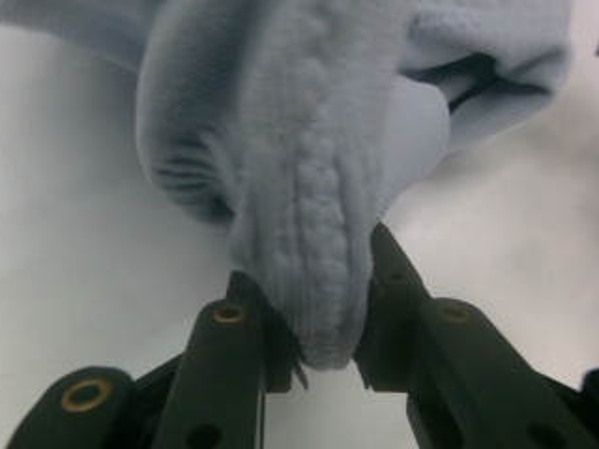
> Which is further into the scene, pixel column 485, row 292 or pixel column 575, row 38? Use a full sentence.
Comparing pixel column 485, row 292 with pixel column 575, row 38, the object at greater depth is pixel column 575, row 38.
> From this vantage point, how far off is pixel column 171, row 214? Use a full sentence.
The z-distance from the camera to pixel column 171, row 214 is 138 millimeters.
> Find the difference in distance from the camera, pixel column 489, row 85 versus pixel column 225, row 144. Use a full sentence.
The depth of pixel column 489, row 85 exceeds that of pixel column 225, row 144 by 72 millimeters.
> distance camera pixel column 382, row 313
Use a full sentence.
The estimated depth of pixel column 382, row 313 from the camera is 76 millimeters.
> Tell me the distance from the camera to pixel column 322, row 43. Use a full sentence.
Looking through the camera, pixel column 322, row 43 is about 73 millimeters away.
